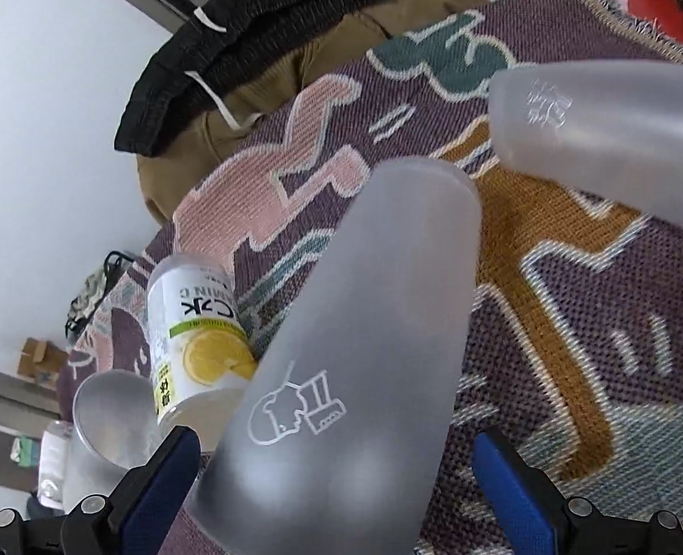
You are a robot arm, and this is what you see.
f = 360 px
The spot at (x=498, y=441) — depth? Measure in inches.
~3.6 inches.
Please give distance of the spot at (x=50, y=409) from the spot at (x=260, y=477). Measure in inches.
~121.0 inches.
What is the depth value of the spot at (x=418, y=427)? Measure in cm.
~9.4 centimeters.
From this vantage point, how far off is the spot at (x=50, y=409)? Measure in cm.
~195.6 centimeters.
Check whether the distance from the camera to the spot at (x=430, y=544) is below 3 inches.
No.
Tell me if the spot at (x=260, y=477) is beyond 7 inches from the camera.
No.
